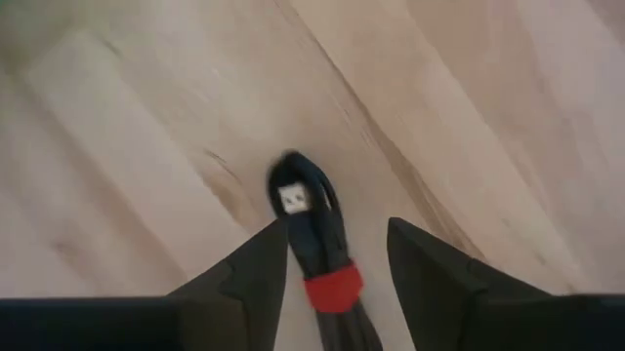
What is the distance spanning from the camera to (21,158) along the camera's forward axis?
0.553 feet

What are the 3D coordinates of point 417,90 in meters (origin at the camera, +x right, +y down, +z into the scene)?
(0.056, -0.046, 0.164)

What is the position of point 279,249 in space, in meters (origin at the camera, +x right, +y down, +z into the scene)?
(-0.008, 0.019, 0.084)

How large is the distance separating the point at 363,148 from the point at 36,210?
7.18 inches

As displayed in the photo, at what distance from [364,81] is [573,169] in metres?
0.12

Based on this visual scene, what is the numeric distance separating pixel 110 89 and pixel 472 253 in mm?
214

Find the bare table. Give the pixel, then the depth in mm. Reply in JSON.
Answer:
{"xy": [469, 117], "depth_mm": 166}

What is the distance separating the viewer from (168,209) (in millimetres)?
172

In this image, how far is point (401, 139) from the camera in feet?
0.55

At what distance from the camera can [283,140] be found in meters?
0.17

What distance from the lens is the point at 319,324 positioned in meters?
0.16

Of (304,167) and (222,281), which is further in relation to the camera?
(304,167)

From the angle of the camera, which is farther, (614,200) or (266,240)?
(614,200)

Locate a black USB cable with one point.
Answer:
(314, 234)

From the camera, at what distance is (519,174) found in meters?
0.17

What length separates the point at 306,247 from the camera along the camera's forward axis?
15.4cm

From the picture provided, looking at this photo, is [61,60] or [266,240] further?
[61,60]

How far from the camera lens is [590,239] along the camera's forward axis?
17.4 centimetres

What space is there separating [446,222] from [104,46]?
20.4 cm
